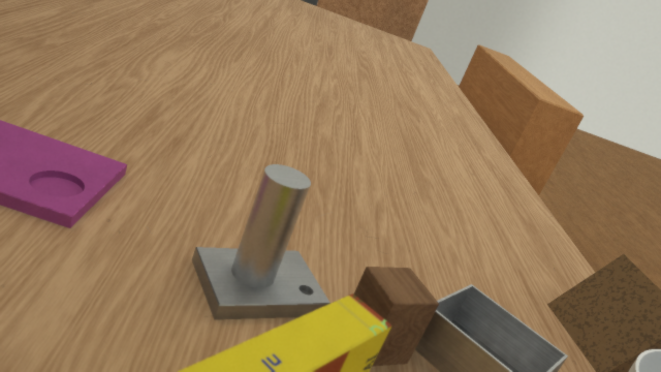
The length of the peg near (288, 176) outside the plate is 64 mm.
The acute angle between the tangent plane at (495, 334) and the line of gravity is 0°.
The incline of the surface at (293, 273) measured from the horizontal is 0°.
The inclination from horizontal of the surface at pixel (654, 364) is 83°.
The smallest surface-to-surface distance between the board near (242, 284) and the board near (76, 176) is 68 mm.
